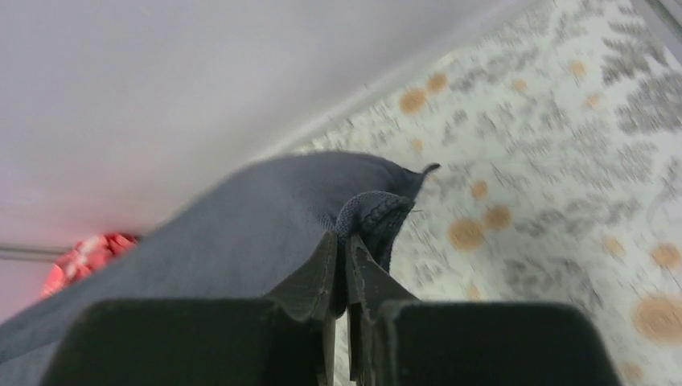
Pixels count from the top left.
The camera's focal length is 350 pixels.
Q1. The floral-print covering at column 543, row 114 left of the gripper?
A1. No.

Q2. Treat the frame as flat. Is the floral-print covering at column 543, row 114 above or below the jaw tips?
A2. Above.

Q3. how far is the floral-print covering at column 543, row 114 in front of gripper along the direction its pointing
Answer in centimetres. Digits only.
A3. 23.7

